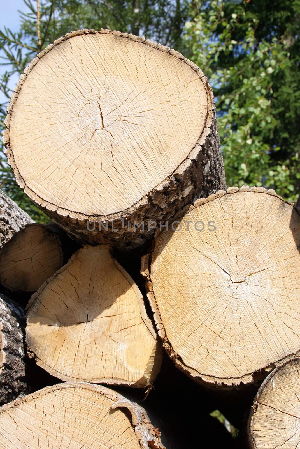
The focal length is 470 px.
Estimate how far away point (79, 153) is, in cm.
85.1
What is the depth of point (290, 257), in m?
0.870
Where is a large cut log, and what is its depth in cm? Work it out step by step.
Pixel: (113, 135)
Endpoints: (14, 94), (224, 182)
Apparent span = sqrt((224 - 14)^2 + (182 - 94)^2) = 228 px
Real span ≈ 42.0 cm
Distance from the camera = focal length * real span / apparent span = 470 * 42.0 / 228 = 86.6 cm
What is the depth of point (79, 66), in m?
0.911
